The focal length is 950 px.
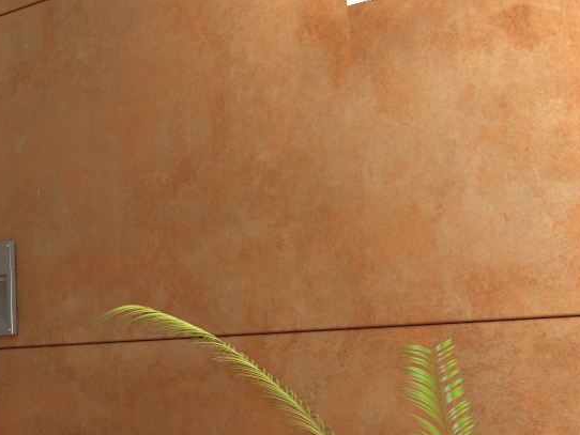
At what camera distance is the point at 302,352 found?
2.14 meters

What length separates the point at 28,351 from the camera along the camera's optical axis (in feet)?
8.44

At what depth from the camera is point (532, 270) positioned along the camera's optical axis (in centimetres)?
189

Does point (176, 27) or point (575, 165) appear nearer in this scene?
point (575, 165)

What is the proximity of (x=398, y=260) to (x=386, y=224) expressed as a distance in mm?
79

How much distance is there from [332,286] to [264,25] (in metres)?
0.64

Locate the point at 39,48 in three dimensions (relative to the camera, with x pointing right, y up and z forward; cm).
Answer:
(-71, 48, 263)

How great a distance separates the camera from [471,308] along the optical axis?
195 centimetres

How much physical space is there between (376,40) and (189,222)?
2.08ft

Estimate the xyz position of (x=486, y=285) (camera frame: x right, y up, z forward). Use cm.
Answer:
(39, -13, 193)

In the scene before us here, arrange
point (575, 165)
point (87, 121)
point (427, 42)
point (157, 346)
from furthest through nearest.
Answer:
point (87, 121)
point (157, 346)
point (427, 42)
point (575, 165)

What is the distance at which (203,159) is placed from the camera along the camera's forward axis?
2.31 m

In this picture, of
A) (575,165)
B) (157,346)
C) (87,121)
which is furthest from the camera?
(87,121)

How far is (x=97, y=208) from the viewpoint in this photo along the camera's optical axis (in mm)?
2474

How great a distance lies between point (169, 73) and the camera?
2379 mm

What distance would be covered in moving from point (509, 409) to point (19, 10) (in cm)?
174

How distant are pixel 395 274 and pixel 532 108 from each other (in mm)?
439

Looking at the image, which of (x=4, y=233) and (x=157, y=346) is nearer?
(x=157, y=346)

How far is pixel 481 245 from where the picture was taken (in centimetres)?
194

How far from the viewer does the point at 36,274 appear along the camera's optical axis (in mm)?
2575

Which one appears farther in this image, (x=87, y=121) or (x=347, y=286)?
(x=87, y=121)

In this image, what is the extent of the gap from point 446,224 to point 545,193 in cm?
21

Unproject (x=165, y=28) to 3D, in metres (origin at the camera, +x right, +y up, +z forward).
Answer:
(-0.32, 0.49, 2.40)
